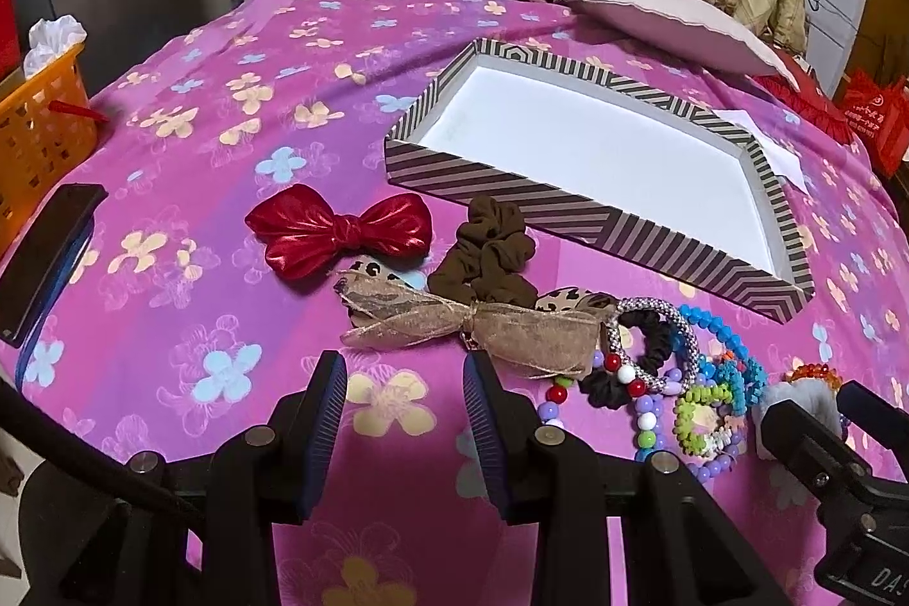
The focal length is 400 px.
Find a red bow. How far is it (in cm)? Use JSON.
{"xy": [299, 224], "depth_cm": 22.1}
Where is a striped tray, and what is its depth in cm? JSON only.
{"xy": [577, 218], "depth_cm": 22.0}
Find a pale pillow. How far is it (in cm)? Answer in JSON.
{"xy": [666, 18], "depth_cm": 39.8}
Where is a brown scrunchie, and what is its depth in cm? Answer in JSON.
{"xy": [495, 247], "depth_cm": 19.9}
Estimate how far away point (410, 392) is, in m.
0.179
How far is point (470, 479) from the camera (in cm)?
15.2
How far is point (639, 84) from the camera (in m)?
0.323
